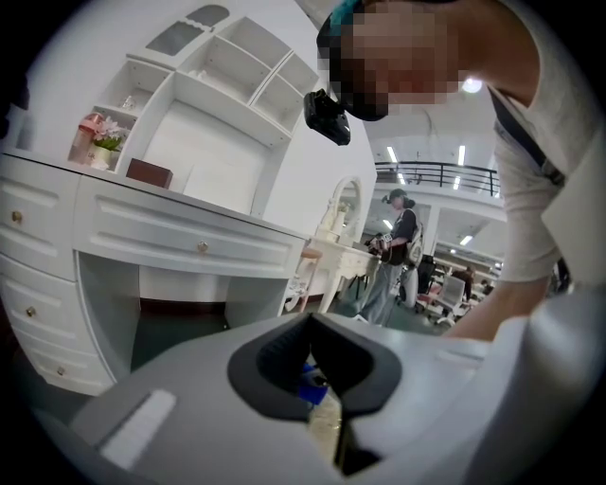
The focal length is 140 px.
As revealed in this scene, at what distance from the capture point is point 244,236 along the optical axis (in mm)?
340

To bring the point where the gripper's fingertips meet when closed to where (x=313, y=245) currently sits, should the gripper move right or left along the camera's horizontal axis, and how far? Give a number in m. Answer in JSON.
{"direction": "right", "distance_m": 0.054}

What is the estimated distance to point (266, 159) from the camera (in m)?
0.88

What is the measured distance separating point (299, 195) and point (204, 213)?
3.062 ft

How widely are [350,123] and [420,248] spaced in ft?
5.15

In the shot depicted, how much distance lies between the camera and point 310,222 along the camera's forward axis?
1303 mm

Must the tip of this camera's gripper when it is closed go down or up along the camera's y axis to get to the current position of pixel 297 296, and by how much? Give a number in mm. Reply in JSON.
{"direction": "down", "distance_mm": 274}

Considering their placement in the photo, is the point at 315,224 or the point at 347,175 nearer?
the point at 315,224

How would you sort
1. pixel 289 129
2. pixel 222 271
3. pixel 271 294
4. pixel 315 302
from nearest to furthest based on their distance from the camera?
1. pixel 222 271
2. pixel 271 294
3. pixel 289 129
4. pixel 315 302

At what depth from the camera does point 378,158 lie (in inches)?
202.26

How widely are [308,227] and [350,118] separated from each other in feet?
4.59

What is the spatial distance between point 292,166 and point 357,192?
3.440ft

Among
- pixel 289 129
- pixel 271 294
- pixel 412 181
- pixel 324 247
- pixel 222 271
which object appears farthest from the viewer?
pixel 412 181

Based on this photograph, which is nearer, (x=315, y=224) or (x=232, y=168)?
(x=232, y=168)

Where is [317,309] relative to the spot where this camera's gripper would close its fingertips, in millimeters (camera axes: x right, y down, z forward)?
(119, 737, 1472)

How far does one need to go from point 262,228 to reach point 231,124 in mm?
806

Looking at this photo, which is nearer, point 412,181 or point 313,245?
point 313,245

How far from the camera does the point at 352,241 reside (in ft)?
4.23

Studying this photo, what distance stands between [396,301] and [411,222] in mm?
2408

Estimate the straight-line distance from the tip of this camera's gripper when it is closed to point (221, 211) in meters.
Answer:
0.29

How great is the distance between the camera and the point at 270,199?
2.474 feet

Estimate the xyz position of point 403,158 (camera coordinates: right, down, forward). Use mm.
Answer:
(3708, -3219, 4348)

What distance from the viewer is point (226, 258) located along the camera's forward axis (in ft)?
1.06

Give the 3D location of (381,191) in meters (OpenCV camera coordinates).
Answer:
(2.188, -1.499, 3.785)

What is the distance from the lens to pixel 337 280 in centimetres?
106.0

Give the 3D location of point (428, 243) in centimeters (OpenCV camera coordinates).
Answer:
(284.4, 3.3, 273.1)

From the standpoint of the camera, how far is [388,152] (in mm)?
4597
